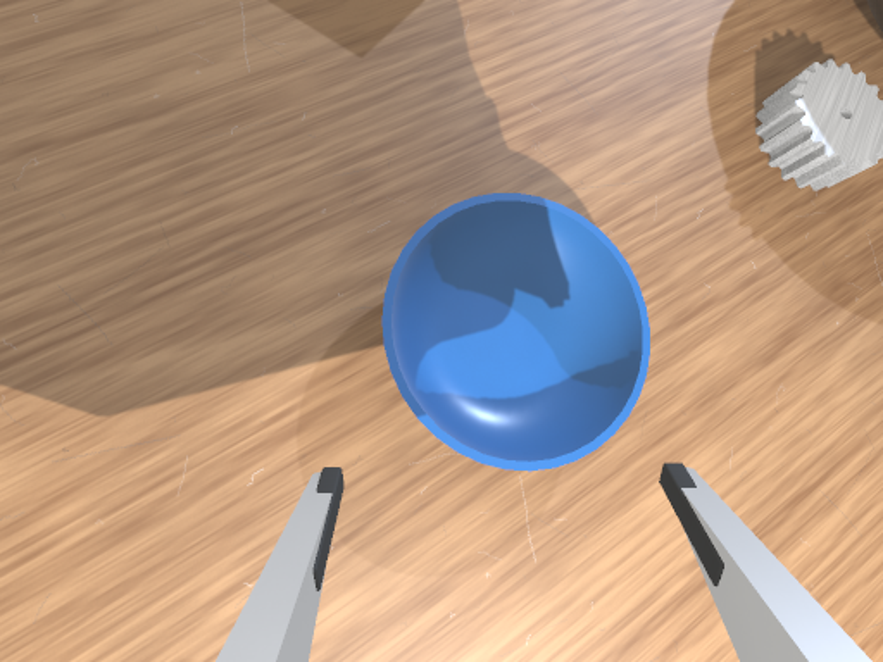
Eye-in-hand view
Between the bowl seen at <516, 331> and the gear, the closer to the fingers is the bowl.
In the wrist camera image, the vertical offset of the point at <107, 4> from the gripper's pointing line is 5 inches up.
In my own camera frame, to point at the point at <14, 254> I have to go up.
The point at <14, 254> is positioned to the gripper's left.
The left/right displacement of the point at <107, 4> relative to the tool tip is 5 inches to the left.
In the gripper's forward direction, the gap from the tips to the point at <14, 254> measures 2 inches.
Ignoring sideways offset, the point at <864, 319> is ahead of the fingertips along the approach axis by 4 inches.
